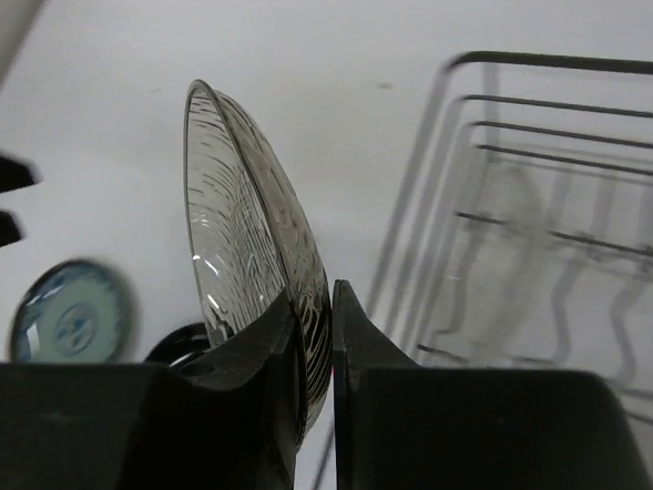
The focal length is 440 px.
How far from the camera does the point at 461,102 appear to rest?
0.392 metres

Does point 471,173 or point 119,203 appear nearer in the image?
point 471,173

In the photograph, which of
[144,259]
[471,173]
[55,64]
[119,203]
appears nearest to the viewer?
[471,173]

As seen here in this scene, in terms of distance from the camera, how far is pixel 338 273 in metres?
0.386

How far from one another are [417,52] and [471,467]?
449mm

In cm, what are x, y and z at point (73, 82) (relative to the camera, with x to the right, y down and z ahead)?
(-33.9, -21.8, 58.1)

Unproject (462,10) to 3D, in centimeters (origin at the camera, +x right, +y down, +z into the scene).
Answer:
(13.4, -23.1, 41.7)

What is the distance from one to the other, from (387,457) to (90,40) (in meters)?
0.718

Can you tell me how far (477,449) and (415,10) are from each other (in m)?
0.485

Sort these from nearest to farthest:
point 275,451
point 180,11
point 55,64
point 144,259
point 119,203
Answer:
point 275,451, point 144,259, point 119,203, point 180,11, point 55,64

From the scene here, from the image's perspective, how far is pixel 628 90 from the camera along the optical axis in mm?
346

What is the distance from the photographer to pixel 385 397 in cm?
3.3

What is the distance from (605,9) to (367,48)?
21.7 centimetres

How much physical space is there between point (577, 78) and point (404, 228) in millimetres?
197

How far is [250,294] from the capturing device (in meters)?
0.196

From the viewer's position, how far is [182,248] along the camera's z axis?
1.470 ft

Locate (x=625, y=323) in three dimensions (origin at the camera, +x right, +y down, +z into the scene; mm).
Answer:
(214, 56, 304)

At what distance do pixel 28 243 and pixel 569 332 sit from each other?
22.80 inches

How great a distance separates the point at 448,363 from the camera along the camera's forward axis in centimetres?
33.7

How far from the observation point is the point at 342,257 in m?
0.390

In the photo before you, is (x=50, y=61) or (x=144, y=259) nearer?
(x=144, y=259)

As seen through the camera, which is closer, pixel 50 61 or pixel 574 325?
pixel 574 325

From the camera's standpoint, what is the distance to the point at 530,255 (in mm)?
337
